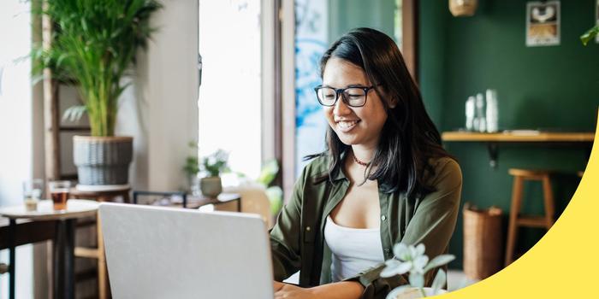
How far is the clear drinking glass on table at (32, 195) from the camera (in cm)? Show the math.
Endpoints: (33, 178), (33, 211)
Physical size ≈ 14.0 cm
Size in the image = 211 − 178 = 33 px
Focal length ≈ 600 px
Depth = focal length × physical size / size in the image = 600 × 14.0 / 33 = 254.5 cm
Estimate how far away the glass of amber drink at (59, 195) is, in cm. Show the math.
Endpoints: (59, 180), (59, 211)
Physical size ≈ 13.3 cm
Size in the image = 211 − 180 = 31 px
Depth = focal length × physical size / size in the image = 600 × 13.3 / 31 = 257.4 cm
